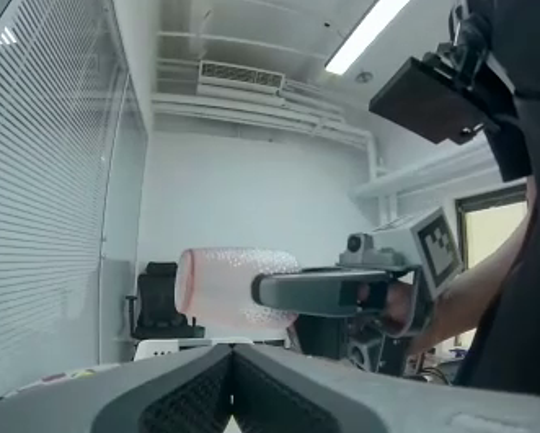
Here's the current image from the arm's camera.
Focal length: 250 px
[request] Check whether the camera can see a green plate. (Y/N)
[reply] N.
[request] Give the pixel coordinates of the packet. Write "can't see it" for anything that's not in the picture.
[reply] can't see it
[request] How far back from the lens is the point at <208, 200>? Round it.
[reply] Its depth is about 2.8 m.
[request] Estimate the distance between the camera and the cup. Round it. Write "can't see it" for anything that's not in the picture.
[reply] The camera is 0.2 m from the cup.
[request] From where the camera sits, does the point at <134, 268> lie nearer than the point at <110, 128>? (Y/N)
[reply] N.
